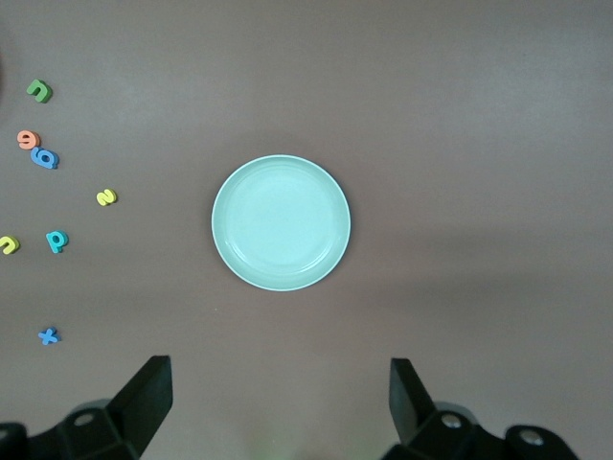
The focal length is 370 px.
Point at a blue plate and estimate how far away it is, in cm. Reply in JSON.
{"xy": [282, 220], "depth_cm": 55.1}
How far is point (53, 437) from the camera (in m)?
0.10
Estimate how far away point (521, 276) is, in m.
0.58
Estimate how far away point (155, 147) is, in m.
0.53
